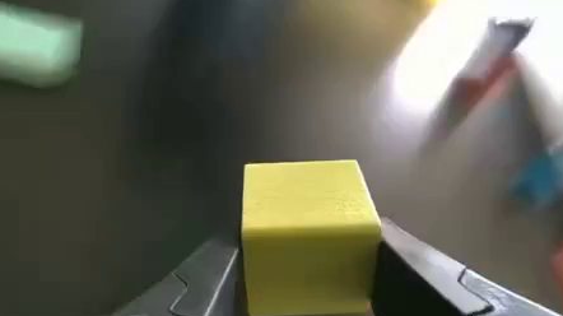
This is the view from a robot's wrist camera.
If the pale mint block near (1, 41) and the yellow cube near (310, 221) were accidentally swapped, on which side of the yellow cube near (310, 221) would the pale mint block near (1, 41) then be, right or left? right
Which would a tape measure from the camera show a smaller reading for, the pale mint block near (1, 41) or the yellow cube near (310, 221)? the yellow cube
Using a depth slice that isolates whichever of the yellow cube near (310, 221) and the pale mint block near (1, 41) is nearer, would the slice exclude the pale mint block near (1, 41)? yes
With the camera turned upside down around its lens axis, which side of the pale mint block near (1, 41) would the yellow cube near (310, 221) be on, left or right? left
